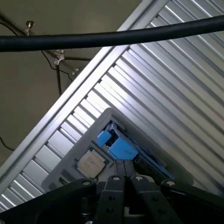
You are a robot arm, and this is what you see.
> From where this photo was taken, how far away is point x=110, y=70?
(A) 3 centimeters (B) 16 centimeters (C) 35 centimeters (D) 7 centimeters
C
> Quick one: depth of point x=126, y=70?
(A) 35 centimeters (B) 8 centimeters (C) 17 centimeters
A
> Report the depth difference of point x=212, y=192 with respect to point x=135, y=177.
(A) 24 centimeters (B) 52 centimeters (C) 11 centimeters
A
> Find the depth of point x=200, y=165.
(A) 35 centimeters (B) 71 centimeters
A
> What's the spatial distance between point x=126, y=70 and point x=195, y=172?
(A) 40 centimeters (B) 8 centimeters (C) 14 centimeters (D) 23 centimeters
D
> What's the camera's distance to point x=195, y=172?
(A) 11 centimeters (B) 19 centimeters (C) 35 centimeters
C
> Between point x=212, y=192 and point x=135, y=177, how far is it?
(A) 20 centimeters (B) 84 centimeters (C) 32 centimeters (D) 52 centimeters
C
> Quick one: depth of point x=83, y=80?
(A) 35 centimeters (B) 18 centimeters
A
